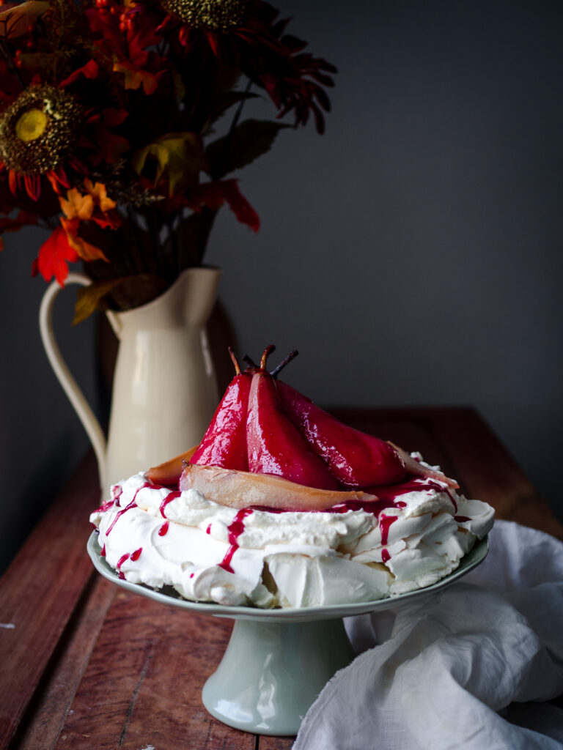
Using depth, how far is the pitcher handle at [66, 372] from the pale pear slice at [262, 491]? A rough figure will do. Write numbers in words.

forty centimetres

Pick the farther one: the pitcher handle or the whipped cream topping.

the pitcher handle

Estimate the camera's range to pixel [139, 560]. A rough figure will do. Write numbers in words.

sixty-seven centimetres

Tell me the distance from the viewpoint to the pale pear slice at [262, 491]. A rough figure will do. Write numbers in words.

sixty-seven centimetres

How far is it from the whipped cream topping at [288, 543] over to the pale green cake stand at [277, 649]? A rough figure will do. Write numbers in words.

twelve centimetres

Please tell me the depth of pixel [234, 409] as seen from the camera. A rough figure will do. Write numbers in words.

seventy-two centimetres

